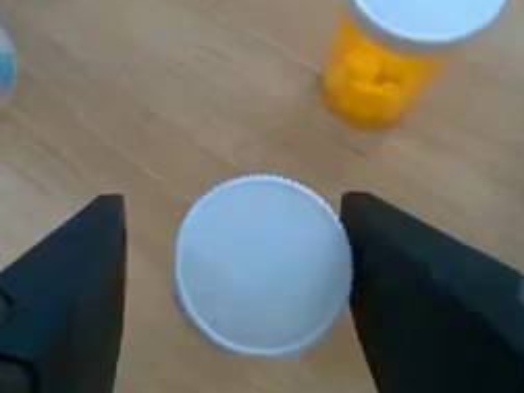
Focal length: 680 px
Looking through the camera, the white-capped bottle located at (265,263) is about 0.09 m away.
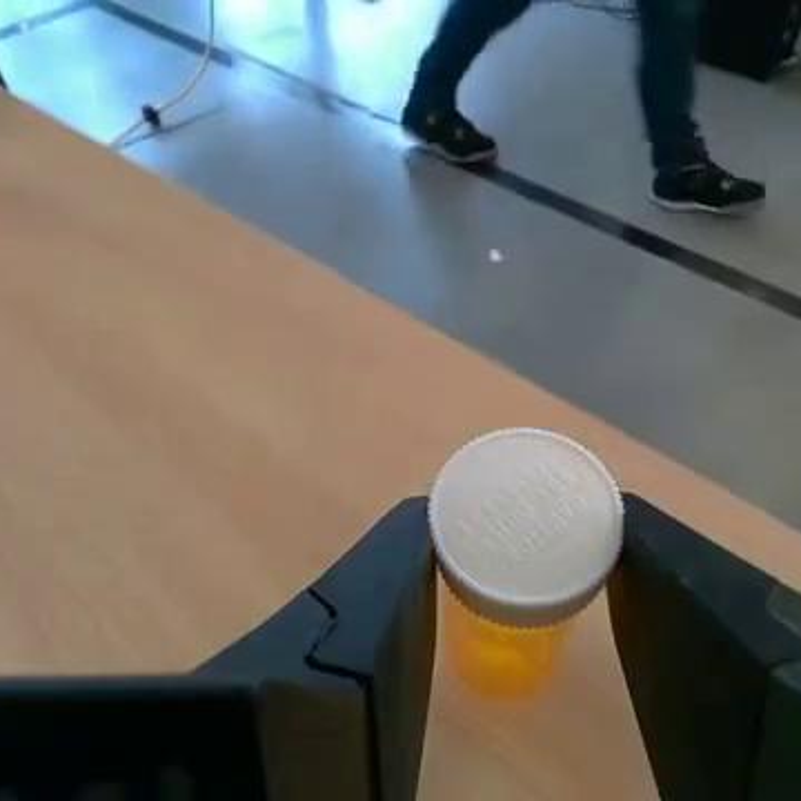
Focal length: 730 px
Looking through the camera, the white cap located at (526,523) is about 0.09 m away.
